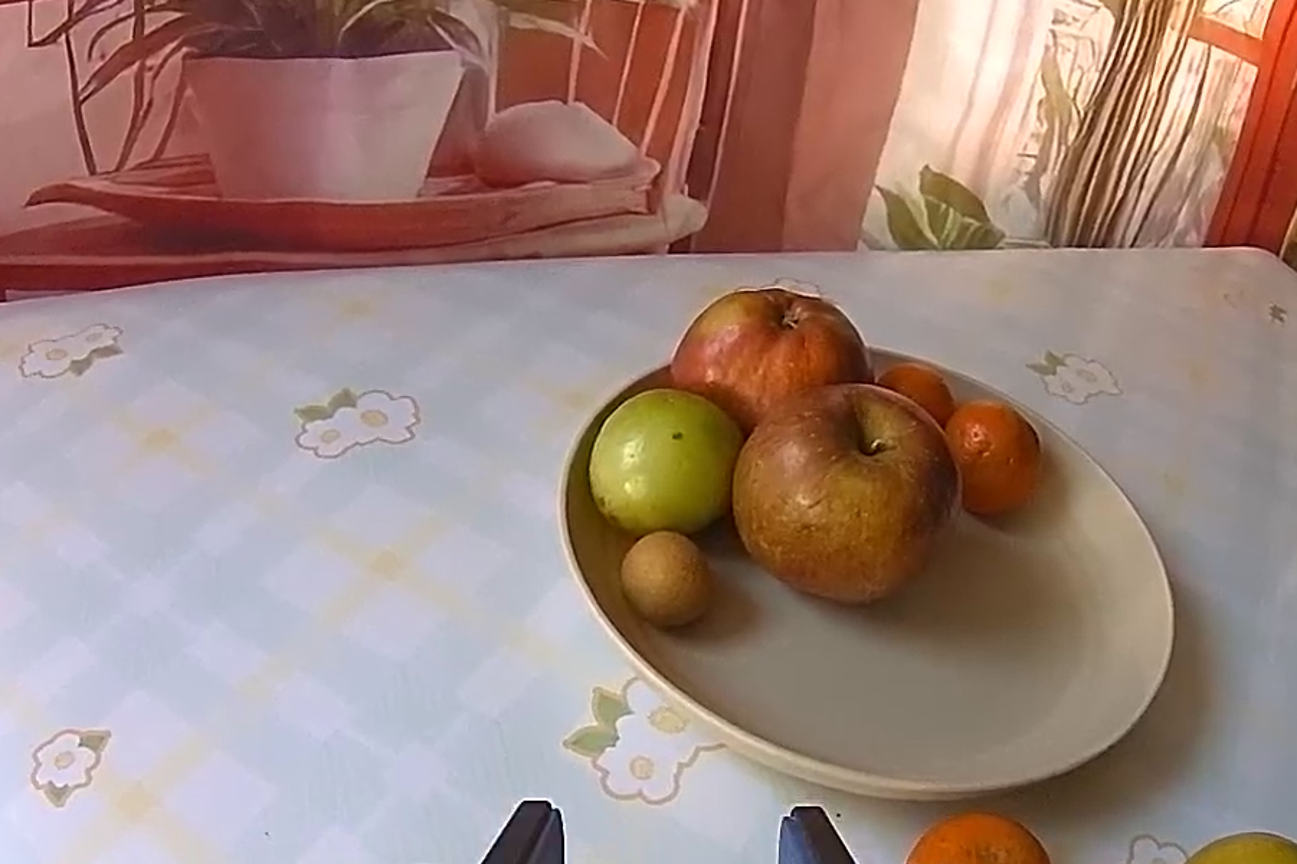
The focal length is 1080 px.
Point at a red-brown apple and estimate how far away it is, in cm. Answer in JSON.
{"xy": [844, 480], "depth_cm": 28.8}
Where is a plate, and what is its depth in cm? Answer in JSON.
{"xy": [1019, 655], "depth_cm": 32.7}
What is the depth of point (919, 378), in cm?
37.2
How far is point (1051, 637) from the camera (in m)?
0.334
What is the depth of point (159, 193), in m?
0.504
